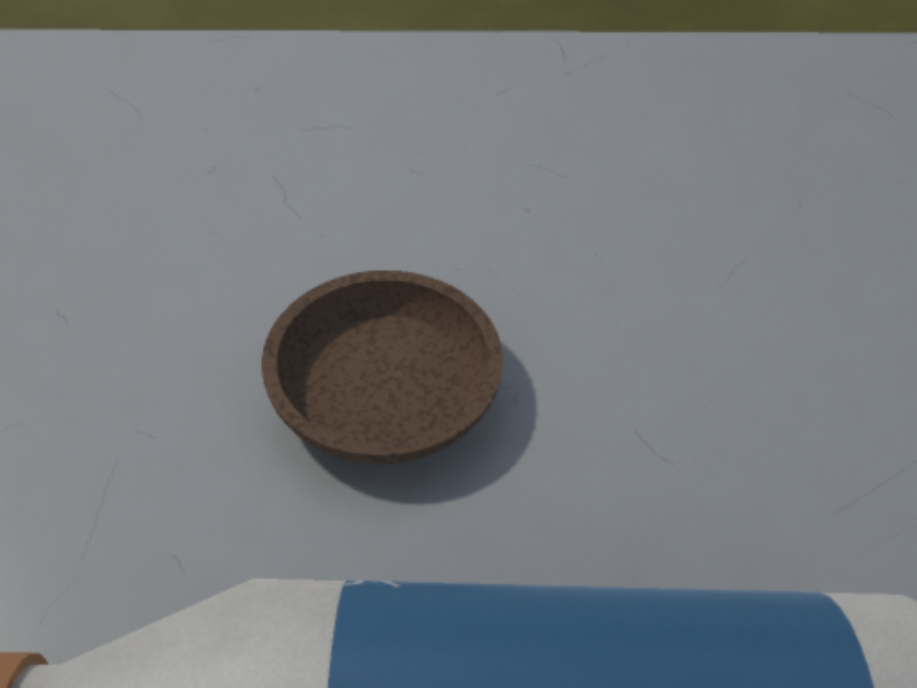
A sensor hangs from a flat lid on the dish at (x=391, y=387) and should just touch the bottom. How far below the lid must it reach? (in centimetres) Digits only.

1.0

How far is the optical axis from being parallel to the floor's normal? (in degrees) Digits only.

41

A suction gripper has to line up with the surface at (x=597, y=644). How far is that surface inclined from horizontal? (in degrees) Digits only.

14

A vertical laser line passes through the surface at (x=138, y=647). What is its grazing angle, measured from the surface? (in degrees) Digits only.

53

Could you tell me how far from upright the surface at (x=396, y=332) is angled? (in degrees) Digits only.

90

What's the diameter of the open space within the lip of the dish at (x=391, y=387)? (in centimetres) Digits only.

5.3

